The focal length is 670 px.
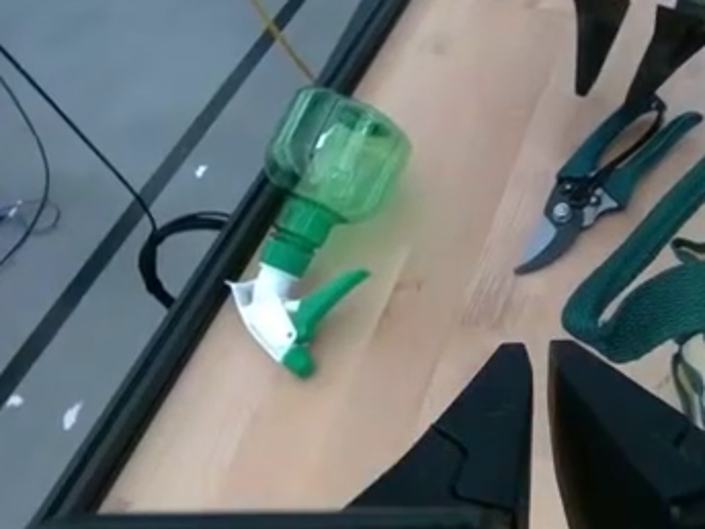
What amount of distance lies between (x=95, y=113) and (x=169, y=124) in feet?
1.038

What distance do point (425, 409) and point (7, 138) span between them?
233.8 centimetres

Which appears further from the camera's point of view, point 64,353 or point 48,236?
point 48,236

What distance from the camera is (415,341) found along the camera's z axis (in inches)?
15.72

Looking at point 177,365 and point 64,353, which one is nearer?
point 177,365

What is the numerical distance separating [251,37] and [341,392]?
6.907ft

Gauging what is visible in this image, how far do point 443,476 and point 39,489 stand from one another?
5.313ft

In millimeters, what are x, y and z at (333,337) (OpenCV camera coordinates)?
(-10, 45, 420)

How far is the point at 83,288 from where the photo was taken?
1.811 m

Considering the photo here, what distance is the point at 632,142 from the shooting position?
1.403 ft

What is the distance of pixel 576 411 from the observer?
0.266ft

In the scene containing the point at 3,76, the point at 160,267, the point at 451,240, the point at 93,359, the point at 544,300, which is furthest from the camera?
the point at 3,76

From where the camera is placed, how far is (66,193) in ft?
6.817

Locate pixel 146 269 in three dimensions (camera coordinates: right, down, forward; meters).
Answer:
(-0.421, 0.010, 1.484)

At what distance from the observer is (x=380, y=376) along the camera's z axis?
0.393m

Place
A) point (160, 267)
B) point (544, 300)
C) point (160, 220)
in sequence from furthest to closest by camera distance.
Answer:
point (160, 220), point (160, 267), point (544, 300)

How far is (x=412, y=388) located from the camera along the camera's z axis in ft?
1.251

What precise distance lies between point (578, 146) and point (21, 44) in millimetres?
2782

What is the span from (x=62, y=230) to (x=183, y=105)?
1.712 ft

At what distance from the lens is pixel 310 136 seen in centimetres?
42.0

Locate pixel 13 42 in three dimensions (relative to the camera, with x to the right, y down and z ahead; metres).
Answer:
(-1.274, -0.853, 2.759)

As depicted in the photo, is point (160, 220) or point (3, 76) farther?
point (3, 76)

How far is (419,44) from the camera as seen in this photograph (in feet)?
1.871
